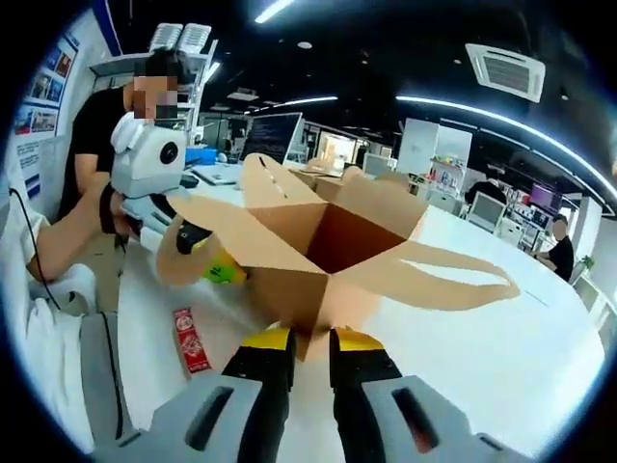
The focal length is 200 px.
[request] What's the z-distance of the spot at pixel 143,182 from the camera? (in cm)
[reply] 13.2 centimetres from the camera.
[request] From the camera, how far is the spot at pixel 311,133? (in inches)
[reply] Maybe 194.5 inches.
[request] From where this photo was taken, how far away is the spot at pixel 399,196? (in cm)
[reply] 15.8 centimetres.
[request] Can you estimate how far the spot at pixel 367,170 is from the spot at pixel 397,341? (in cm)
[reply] I get 285.8 centimetres.
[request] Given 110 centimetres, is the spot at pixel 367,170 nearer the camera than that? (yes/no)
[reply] no
